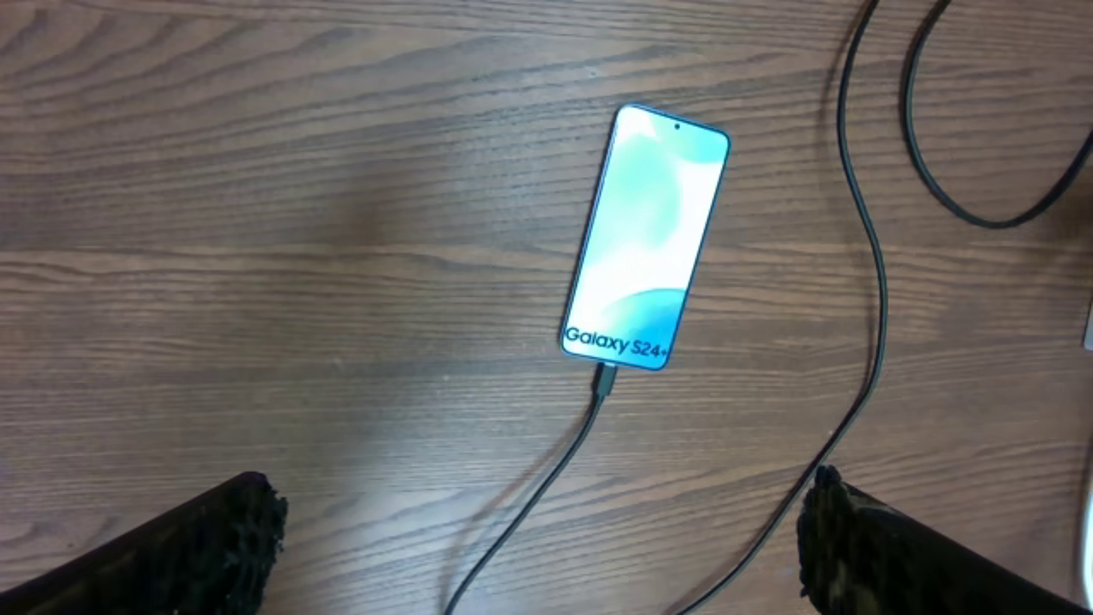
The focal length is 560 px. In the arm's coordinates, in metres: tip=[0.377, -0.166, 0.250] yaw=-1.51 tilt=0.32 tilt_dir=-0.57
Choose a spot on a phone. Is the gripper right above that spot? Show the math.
Phone: at (666, 159)
Going straight down, the gripper lands at: (466, 282)
Error right in the picture ≈ 0.123 m
Error up in the picture ≈ 0.075 m
Picture right, in the arm's axes = (cos(yaw), sin(yaw)) = (cos(-1.51), sin(-1.51)) = (0.061, -0.998)
Picture up, in the arm's axes = (-sin(yaw), cos(yaw)) = (0.998, 0.061)
Move = error right × picture right + error up × picture up = 0.123 × (0.061, -0.998) + 0.075 × (0.998, 0.061) = (0.082, -0.118) m
New position = tip + move = (0.377, -0.166) + (0.082, -0.118) = (0.459, -0.284) m
Distance to move = √(0.082² + (-0.118)²) = 0.144 m
Lined up (within 0.02 m)? 0.144 ≥ 0.02, so no
